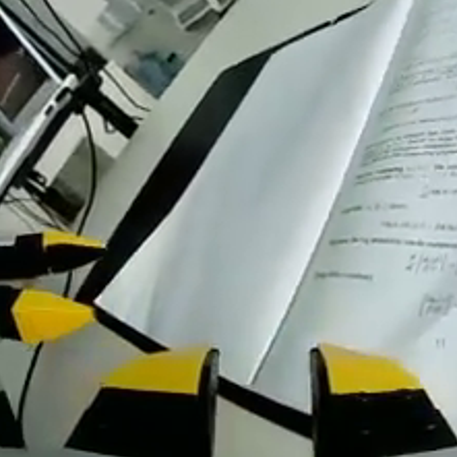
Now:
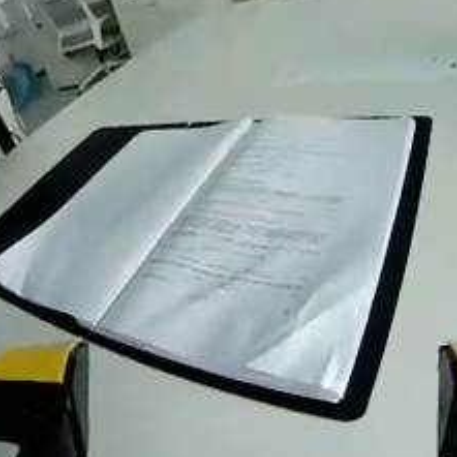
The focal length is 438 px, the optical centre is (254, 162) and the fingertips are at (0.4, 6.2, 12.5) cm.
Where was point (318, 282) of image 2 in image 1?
out of view
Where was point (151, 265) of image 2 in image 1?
[332, 252]
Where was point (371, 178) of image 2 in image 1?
out of view
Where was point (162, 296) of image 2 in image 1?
[369, 315]
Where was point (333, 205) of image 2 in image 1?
out of view
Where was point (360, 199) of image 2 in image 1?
out of view
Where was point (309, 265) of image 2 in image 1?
out of view
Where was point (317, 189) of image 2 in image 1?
out of view
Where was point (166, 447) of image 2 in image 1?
out of view
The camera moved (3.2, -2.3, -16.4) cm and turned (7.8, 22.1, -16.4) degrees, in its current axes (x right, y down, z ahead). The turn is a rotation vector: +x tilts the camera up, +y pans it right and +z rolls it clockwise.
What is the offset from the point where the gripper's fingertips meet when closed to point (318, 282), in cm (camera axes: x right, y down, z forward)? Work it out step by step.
Same point in image 1: out of view, so can't triangulate
Depth by eye: about 27.6 cm
Right of the camera: about 4.2 cm
Down from the camera: about 7.9 cm
From the fingertips = (right, down, depth) - fingertips = (4.2, 7.9, 27.6) - (0.4, 6.2, 12.5) = (3.8, 1.7, 15.1) cm
Between the fingers? no
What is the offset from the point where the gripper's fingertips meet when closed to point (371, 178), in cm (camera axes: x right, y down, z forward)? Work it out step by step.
Same point in image 1: out of view, so can't triangulate
Depth by eye: about 36.0 cm
Right of the camera: about 9.8 cm
Down from the camera: about 1.4 cm
From the fingertips = (right, down, depth) - fingertips = (9.8, 1.4, 36.0) - (0.4, 6.2, 12.5) = (9.4, -4.8, 23.5) cm
Between the fingers? no
